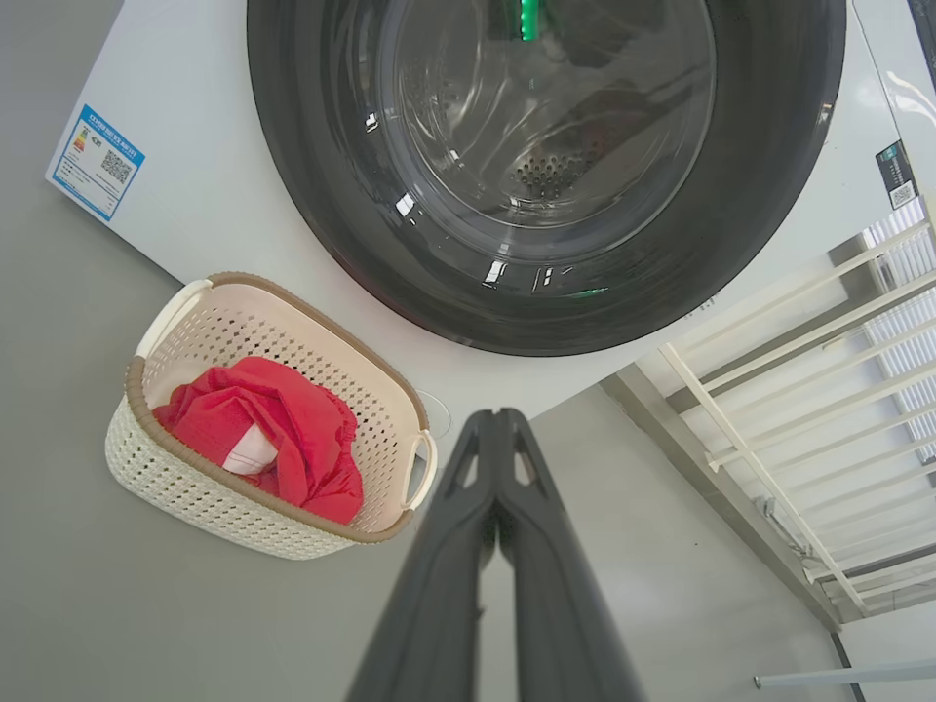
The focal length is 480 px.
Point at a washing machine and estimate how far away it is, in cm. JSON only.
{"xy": [521, 176], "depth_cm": 51.2}
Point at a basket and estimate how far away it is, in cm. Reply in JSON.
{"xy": [234, 318], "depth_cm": 54.1}
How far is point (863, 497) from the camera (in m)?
2.174
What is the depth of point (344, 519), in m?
0.496
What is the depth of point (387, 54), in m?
0.438
